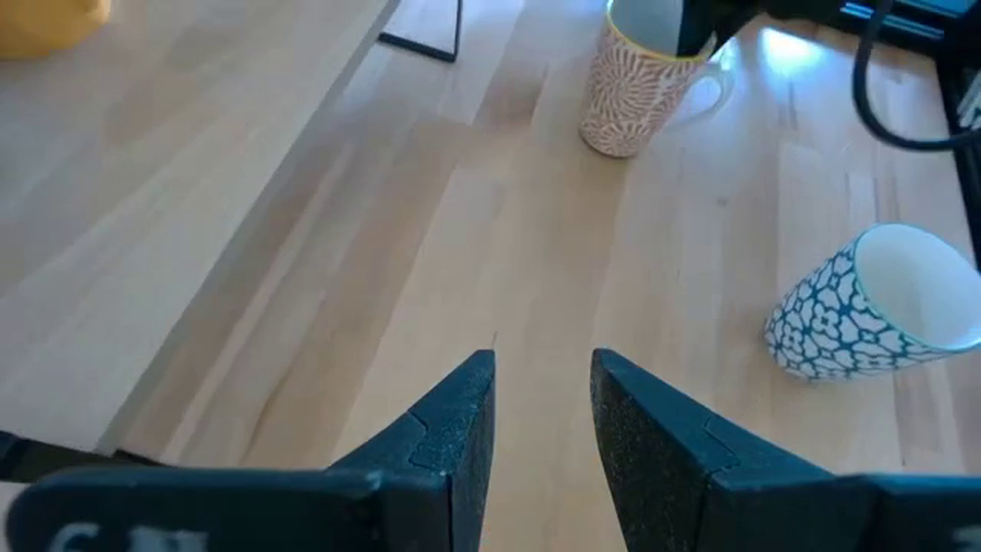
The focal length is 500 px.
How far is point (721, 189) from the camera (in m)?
0.445
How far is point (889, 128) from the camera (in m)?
0.517
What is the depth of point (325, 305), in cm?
34.7
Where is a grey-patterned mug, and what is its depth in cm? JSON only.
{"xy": [880, 315], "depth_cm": 27.7}
